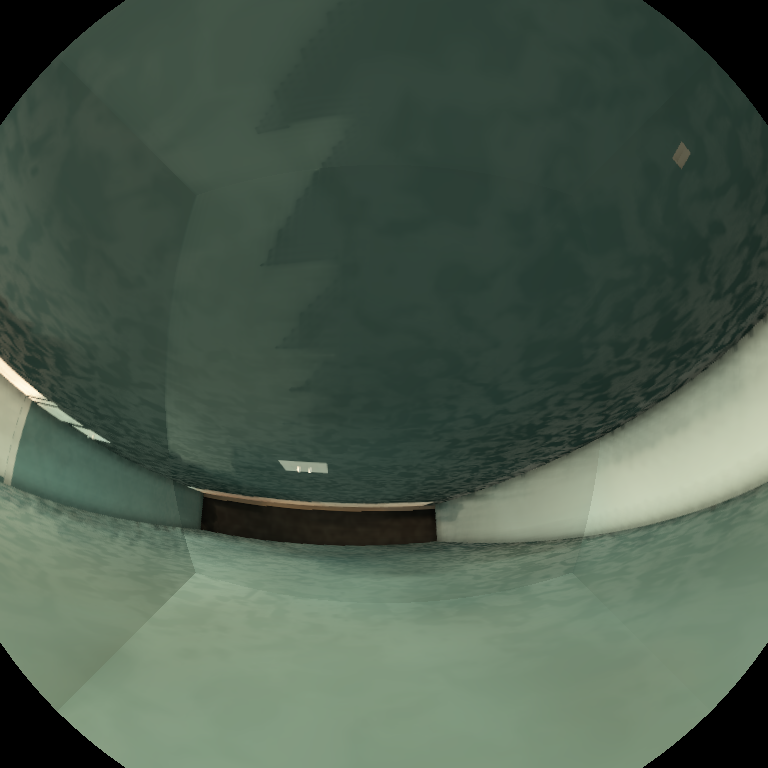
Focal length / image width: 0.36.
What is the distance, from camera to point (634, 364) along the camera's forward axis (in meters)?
0.187

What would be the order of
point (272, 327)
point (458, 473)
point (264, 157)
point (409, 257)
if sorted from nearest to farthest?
point (264, 157)
point (409, 257)
point (272, 327)
point (458, 473)

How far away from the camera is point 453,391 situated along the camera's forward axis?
22.0 centimetres

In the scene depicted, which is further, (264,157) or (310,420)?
(310,420)

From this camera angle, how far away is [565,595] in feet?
0.459

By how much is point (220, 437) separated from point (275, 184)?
327 millimetres

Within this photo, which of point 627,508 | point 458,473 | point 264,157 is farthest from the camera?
point 458,473

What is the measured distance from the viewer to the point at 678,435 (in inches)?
9.36

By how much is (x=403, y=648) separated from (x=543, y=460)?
0.518 m

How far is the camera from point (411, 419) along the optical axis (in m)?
0.268

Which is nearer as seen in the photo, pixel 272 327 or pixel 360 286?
pixel 360 286

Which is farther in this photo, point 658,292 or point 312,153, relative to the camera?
point 658,292

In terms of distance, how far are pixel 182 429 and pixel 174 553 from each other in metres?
0.223

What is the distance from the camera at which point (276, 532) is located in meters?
1.049

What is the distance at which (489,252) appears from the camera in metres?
0.107

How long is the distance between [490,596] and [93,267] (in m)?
0.383

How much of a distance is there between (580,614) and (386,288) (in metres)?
0.224

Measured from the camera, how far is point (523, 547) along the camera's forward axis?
47.6cm

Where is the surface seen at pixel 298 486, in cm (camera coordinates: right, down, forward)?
(-21.3, 25.6, 64.2)

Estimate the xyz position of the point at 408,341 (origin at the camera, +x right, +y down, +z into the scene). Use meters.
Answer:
(0.014, -0.025, 0.163)

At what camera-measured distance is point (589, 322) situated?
144 mm

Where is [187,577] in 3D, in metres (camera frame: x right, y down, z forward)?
(-0.211, 0.208, 0.195)

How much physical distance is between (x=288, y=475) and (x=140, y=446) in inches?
12.69
